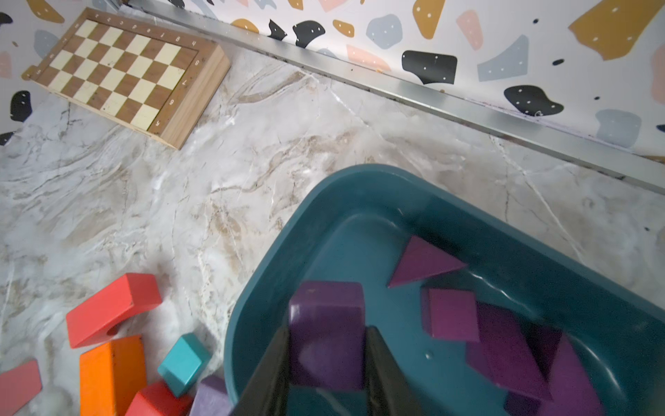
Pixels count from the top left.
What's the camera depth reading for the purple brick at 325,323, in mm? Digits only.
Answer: 90
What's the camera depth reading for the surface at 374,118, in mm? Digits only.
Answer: 240
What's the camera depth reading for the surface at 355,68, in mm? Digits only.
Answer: 283
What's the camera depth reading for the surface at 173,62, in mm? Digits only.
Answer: 264
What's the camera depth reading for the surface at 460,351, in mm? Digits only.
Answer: 170
